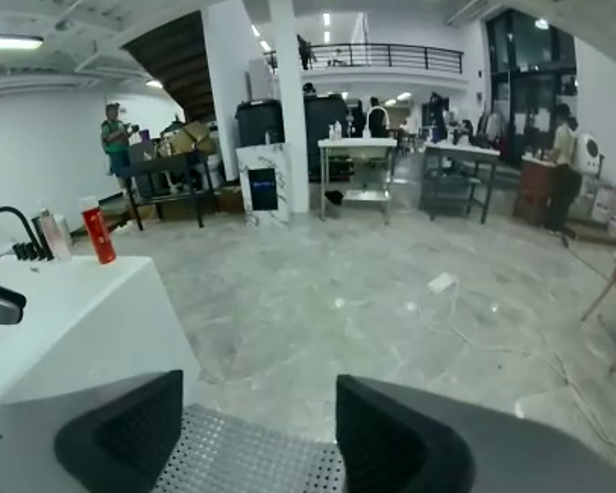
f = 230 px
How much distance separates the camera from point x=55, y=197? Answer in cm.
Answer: about 218.8 cm
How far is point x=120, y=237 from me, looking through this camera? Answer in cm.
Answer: about 230.1 cm
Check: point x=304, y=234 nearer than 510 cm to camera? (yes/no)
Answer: yes
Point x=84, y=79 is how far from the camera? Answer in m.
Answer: about 2.097 m
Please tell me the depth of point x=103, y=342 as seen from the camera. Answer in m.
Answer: about 0.372 m
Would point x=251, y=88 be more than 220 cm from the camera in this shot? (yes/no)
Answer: yes
